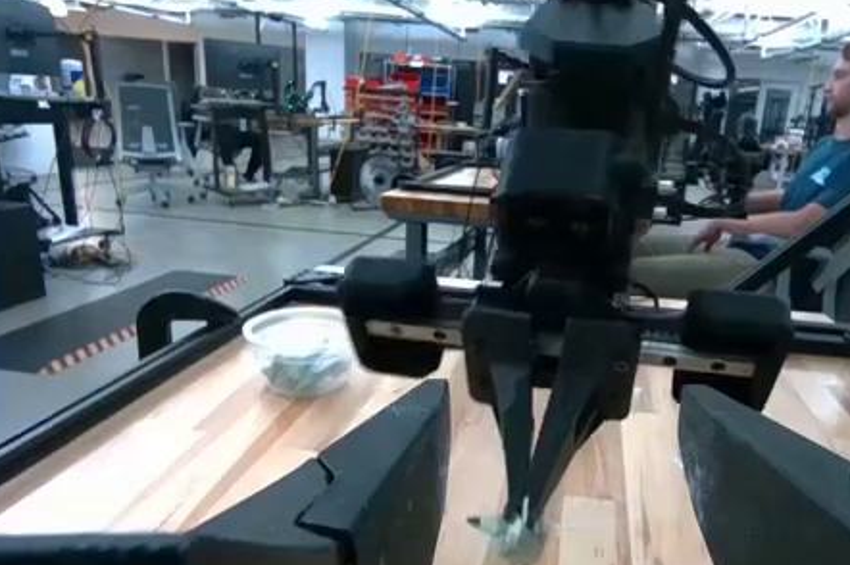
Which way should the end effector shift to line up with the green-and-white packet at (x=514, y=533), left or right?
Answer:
left
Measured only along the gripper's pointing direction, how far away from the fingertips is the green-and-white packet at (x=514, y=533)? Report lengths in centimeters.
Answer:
~9.4 centimeters
